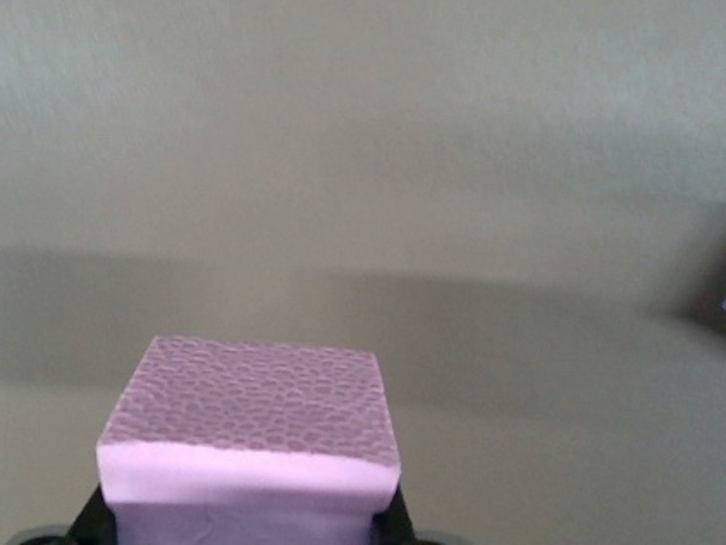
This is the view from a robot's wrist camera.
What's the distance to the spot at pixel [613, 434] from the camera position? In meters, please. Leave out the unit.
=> 0.35
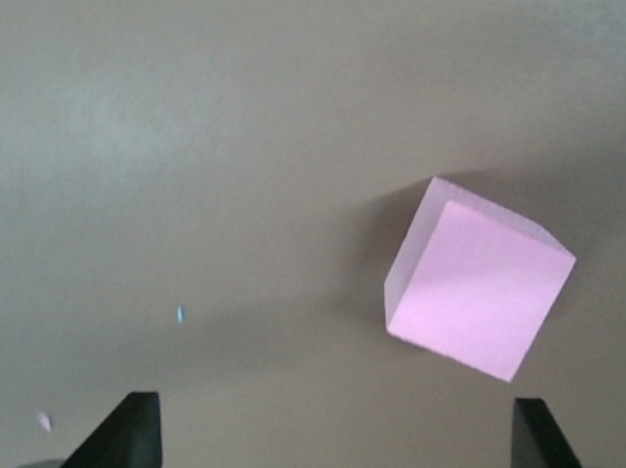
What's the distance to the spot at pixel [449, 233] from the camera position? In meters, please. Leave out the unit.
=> 0.24
